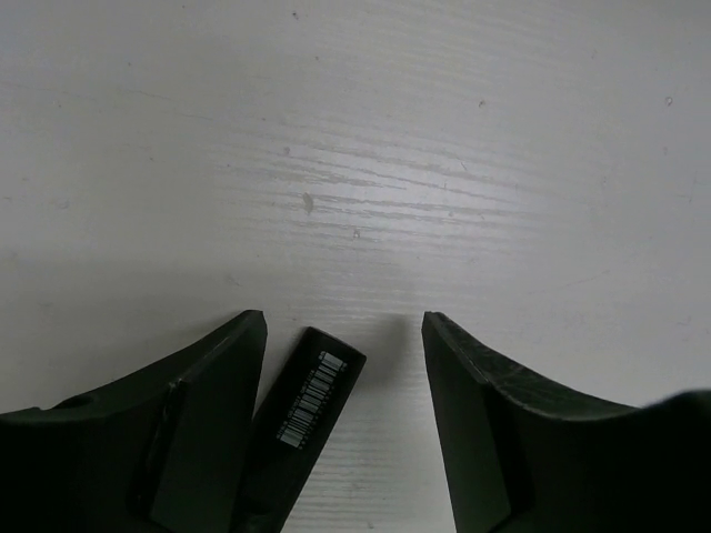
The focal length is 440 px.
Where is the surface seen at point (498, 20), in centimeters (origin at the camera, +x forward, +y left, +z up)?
(16.5, -5.4, 9.7)

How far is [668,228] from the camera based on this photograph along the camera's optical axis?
0.601 feet

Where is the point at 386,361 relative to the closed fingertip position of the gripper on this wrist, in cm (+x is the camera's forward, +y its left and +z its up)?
(1.3, -1.6, -1.7)

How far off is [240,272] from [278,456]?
6.3 centimetres

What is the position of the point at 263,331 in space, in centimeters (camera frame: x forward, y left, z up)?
(14.8, 3.2, -2.0)

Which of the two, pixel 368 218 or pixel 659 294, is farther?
pixel 659 294

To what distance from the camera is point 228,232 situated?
0.149 m

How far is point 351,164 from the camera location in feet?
0.513

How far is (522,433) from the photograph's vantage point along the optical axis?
0.060 m

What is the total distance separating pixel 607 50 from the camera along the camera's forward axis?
17.4 cm

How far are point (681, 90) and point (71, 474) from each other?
23.8cm

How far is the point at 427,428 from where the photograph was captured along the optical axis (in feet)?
0.545

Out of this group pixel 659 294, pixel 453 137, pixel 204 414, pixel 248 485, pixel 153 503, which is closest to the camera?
pixel 153 503

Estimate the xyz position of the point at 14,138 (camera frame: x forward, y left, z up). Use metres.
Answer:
(0.136, 0.109, 0.043)

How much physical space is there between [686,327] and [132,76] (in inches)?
9.39

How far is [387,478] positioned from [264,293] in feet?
0.274

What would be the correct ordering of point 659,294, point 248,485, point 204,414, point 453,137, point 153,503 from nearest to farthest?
point 153,503, point 204,414, point 248,485, point 453,137, point 659,294

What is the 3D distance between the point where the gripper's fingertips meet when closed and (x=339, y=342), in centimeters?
0.9

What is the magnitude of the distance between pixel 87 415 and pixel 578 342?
6.82 inches

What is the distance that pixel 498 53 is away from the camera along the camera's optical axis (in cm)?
16.5

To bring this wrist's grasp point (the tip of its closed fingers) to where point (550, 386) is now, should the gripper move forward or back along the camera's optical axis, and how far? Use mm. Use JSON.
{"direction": "back", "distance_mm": 67}

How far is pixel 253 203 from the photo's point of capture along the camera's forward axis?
0.151 m

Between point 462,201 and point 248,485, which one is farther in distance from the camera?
point 462,201

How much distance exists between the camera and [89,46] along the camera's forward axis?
0.139 meters

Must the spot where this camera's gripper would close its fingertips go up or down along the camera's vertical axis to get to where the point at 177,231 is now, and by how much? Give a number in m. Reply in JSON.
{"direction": "up", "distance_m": 0.030}

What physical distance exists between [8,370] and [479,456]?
0.147 m

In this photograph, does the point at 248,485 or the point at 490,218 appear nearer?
the point at 248,485
